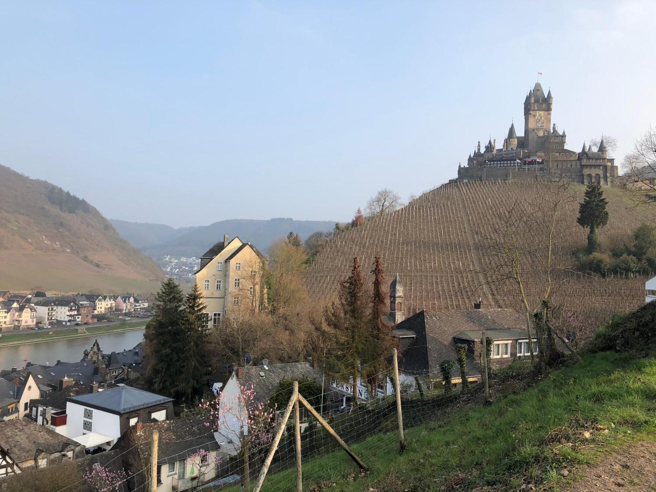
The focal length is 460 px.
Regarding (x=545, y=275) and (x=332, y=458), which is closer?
(x=332, y=458)

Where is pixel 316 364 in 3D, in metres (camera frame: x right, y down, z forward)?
(-0.78, 7.74, 29.77)

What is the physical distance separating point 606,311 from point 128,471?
36621 mm

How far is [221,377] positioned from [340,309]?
17.6m

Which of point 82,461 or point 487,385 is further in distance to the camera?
point 82,461

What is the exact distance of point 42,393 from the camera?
46.7 metres

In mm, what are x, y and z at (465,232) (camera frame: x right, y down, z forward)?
(22031, -2127, 73250)

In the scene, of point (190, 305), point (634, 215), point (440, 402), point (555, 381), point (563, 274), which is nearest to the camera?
point (555, 381)

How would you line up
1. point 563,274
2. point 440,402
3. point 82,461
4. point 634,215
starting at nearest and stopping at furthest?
point 440,402
point 82,461
point 563,274
point 634,215

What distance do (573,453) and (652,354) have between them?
4.63m

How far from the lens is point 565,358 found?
11086mm

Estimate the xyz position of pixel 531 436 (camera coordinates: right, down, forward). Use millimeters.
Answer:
(2943, 2749, 6605)

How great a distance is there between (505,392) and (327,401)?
1343 centimetres

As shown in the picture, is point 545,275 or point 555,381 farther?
point 545,275

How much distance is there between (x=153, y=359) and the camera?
1485 inches

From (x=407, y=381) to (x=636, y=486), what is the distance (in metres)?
18.5

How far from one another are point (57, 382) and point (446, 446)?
176 ft

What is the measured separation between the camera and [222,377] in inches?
1528

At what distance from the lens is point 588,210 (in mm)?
63719

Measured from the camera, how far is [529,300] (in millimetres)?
40281

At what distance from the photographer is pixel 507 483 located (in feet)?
18.4

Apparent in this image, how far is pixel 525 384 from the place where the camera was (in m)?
10.6

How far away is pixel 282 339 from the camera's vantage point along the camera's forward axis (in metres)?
36.5
